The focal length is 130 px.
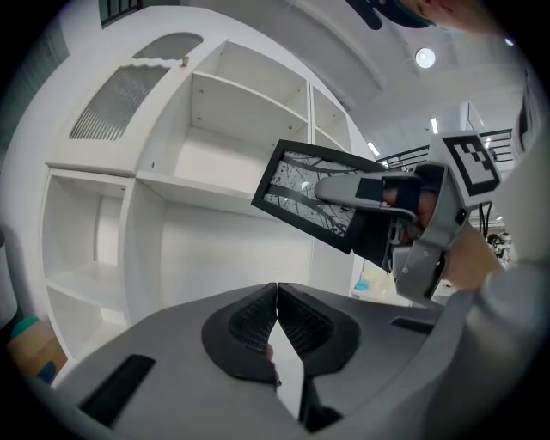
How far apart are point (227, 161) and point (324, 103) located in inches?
23.09

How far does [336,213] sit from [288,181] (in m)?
0.08

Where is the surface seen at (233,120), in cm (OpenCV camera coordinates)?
(-15.3, -35.9, 39.4)

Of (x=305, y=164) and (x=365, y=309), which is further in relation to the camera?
(x=305, y=164)

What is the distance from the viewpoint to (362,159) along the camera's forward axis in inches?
4.89

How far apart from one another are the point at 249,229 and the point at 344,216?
42.1 cm

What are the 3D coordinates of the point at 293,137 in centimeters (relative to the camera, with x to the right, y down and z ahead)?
(7.0, -31.6, 45.3)

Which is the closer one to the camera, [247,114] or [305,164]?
[305,164]

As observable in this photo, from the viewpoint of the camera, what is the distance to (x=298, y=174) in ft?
0.56

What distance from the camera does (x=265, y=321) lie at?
0.284 ft

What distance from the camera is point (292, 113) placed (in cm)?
35.2

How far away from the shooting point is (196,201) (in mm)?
340

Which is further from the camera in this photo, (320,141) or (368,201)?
(320,141)

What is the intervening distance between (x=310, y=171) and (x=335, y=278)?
0.57 m

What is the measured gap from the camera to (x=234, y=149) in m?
0.49

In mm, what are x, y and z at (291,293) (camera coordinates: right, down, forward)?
(12, 54, 87)

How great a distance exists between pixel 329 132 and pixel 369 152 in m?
1.27

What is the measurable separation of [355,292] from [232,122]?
139.3cm

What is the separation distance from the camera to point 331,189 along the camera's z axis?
0.13 meters

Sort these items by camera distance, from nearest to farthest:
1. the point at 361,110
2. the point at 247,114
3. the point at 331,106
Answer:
the point at 247,114, the point at 331,106, the point at 361,110

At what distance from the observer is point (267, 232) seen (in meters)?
0.55

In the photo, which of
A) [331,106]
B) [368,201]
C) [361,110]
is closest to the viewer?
[368,201]

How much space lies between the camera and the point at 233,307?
66 mm
